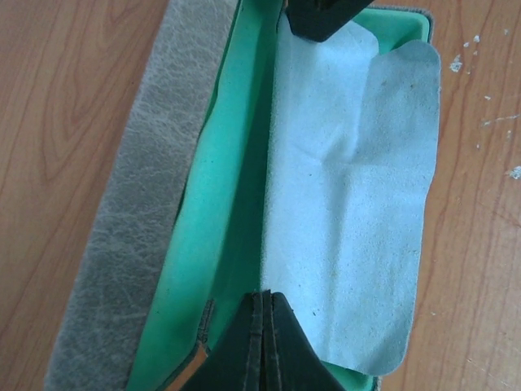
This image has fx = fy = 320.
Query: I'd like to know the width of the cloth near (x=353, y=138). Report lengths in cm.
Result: Approx. 6.4 cm.
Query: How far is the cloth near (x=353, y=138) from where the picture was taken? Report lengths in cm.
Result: Approx. 13.9 cm.
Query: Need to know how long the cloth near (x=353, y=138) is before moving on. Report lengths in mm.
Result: Approx. 143 mm.
